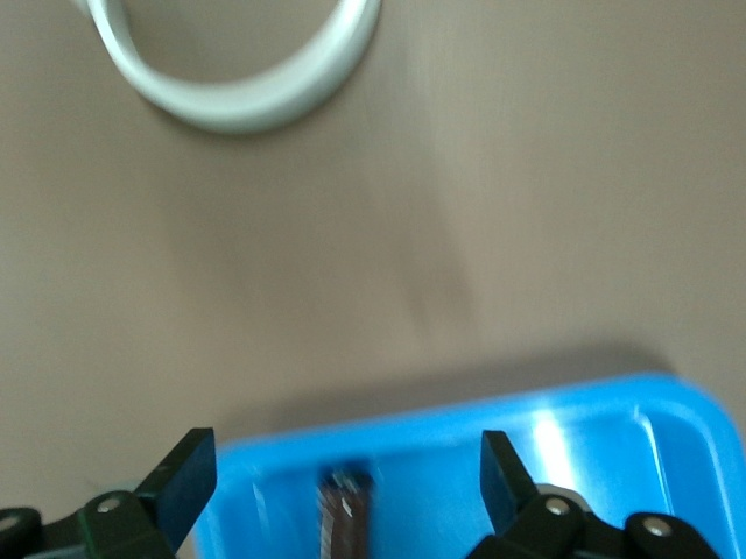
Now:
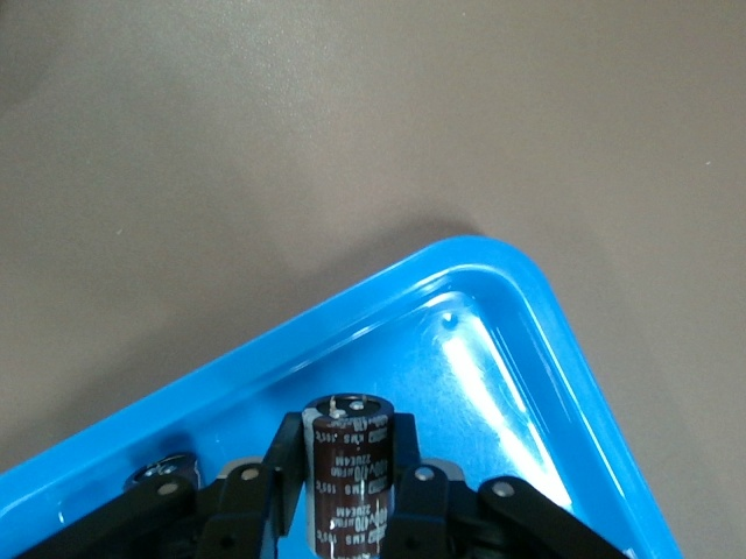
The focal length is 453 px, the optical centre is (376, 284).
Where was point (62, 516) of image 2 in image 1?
[256, 488]
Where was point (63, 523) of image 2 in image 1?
[255, 494]
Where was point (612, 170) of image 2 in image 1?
out of view
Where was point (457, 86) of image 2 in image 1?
[682, 236]
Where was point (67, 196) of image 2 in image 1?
[333, 244]
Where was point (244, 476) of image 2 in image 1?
on the gripper
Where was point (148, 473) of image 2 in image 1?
[335, 481]
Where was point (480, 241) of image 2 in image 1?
[681, 385]
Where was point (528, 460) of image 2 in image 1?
out of view
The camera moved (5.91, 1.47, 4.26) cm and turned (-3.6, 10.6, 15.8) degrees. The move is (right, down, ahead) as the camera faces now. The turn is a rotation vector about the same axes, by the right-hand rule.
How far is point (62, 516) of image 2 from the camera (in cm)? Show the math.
Same point in image 1: (256, 488)
Lens distortion: small
With the camera's turn undone = (256, 488) rotated by (3.6, -10.6, -15.8) degrees = (227, 502)
Parallax in x = 227 - 62 = 165 px
Pixels from centre = 227 - 376 = -149 px
Depth = (focal length · move right - pixels from centre · move ahead) / parallax = (453 · 5.91 - (-149) · 4.26) / 165 = (2677.23 - (-634.74)) / 165 = 3311.97 / 165 = 20.1 cm
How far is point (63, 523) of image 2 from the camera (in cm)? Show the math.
Same point in image 1: (255, 494)
Lens distortion: small
With the camera's turn undone = (255, 494) rotated by (3.6, -10.6, -15.8) degrees = (227, 508)
Parallax in x = 227 - 63 = 164 px
Pixels from centre = 227 - 376 = -149 px
Depth = (focal length · move right - pixels from centre · move ahead) / parallax = (453 · 5.91 - (-149) · 4.26) / 164 = (2677.23 - (-634.74)) / 164 = 3311.97 / 164 = 20.2 cm
